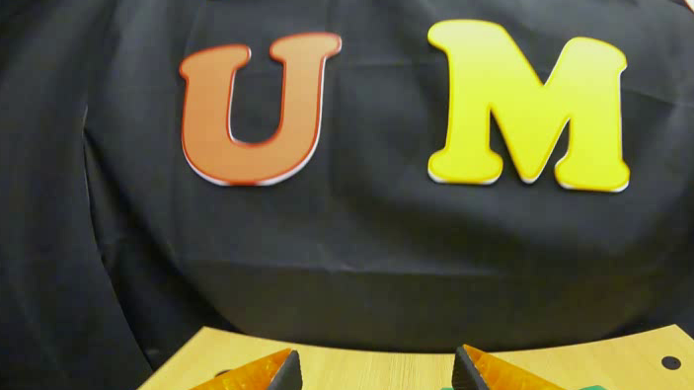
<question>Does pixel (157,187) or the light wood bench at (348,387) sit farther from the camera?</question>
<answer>pixel (157,187)</answer>
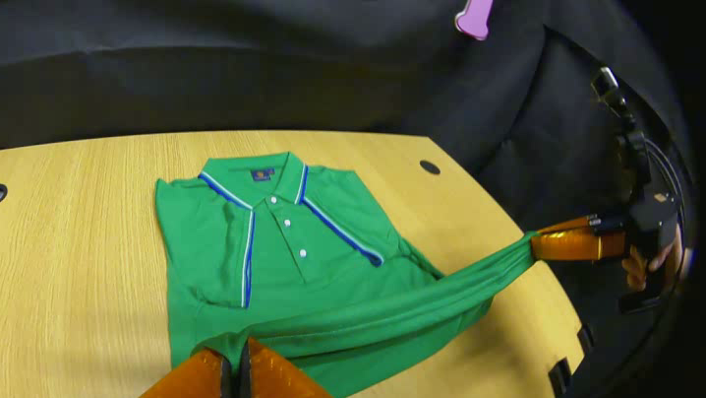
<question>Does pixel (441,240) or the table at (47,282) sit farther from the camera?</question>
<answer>pixel (441,240)</answer>
